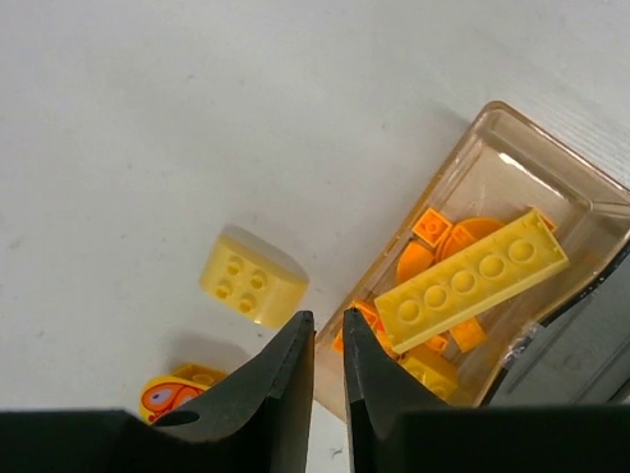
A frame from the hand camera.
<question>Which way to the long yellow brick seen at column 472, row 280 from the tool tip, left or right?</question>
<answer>right</answer>
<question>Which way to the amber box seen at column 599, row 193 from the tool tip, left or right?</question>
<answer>right</answer>
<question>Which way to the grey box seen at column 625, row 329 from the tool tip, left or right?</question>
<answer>right</answer>
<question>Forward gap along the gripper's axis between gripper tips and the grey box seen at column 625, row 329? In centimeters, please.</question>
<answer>around 6.2 cm</answer>
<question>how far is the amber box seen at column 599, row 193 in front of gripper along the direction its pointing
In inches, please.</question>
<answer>around 3.2 in</answer>
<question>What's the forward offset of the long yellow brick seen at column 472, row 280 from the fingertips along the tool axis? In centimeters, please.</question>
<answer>around 7.2 cm</answer>
